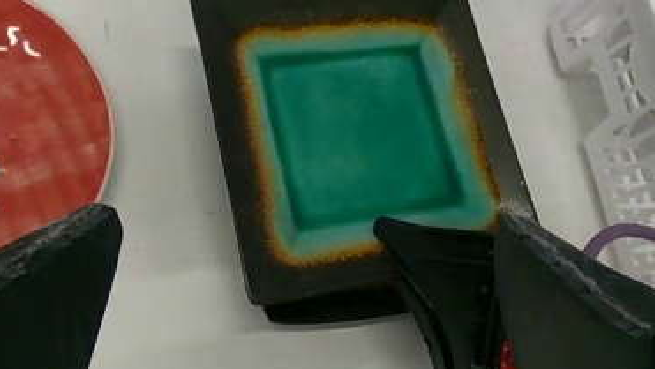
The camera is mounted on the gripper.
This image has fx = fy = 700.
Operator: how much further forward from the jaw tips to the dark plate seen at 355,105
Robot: Approx. 9.4 inches.
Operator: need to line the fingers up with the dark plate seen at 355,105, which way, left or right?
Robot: Right.
